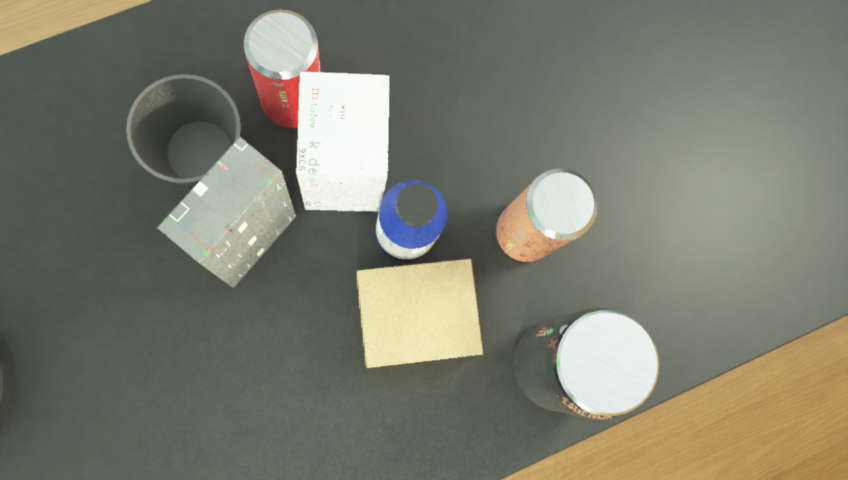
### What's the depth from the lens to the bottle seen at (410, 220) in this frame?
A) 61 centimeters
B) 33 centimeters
A)

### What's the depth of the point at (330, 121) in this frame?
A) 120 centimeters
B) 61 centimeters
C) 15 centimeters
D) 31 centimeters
B)

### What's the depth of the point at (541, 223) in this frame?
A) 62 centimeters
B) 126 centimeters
A)

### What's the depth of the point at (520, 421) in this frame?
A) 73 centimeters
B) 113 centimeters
A)

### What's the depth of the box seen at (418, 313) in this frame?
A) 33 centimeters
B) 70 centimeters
B)

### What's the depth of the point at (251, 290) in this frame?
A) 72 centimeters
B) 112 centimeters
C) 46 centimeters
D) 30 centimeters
A)

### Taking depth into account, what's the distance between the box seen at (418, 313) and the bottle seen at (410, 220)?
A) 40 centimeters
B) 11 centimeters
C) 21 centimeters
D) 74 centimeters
B)

